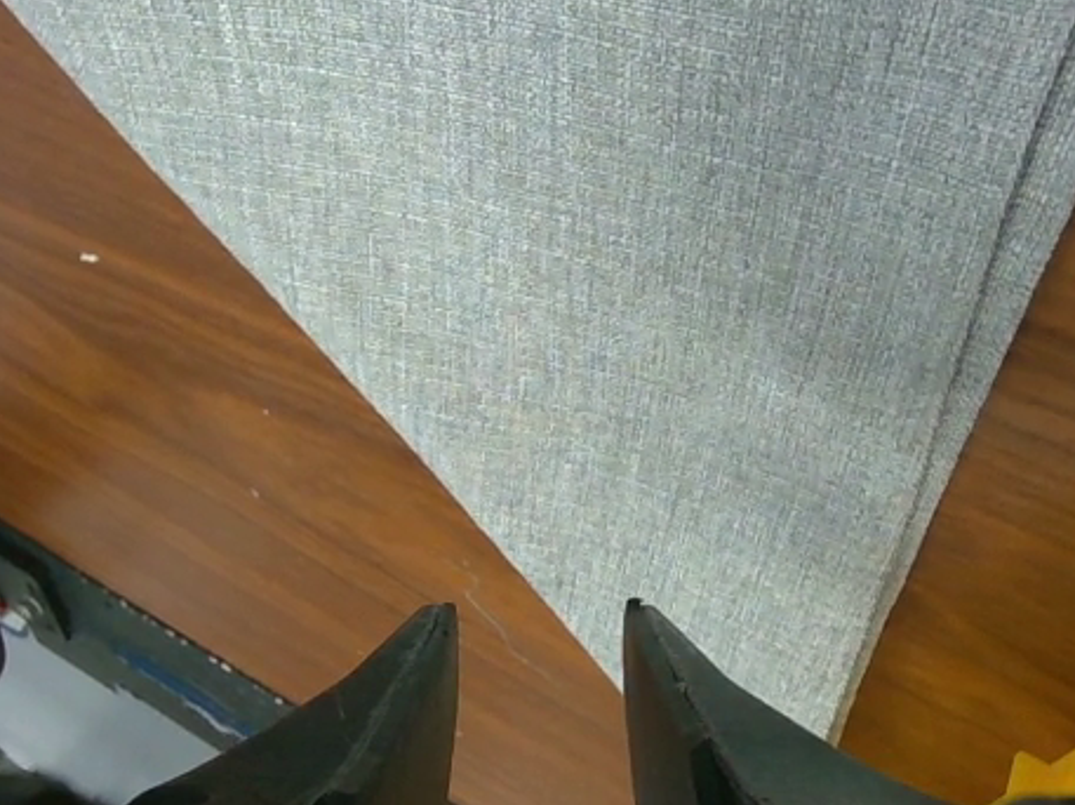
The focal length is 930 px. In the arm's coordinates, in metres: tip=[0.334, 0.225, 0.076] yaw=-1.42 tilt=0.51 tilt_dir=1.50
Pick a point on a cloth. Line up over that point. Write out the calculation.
Cloth: pixel (671, 224)
Spot straight below the gripper: (686, 406)
Error right in the image: about -0.006 m
Error up in the image: about 0.039 m
Image right, in the arm's axes = (cos(yaw), sin(yaw)) = (cos(-1.42), sin(-1.42)) = (0.150, -0.989)
Image up, in the arm's axes = (-sin(yaw), cos(yaw)) = (0.989, 0.150)
Move = error right * image right + error up * image up = -0.006 * (0.150, -0.989) + 0.039 * (0.989, 0.150) = (0.038, 0.012) m
New position = tip + move = (0.334, 0.225) + (0.038, 0.012) = (0.372, 0.237) m
Distance to move = sqrt(0.038^2 + 0.012^2) = 0.040 m
Lined up to begin with (within 0.02 m)? 0.040 >= 0.02, so no
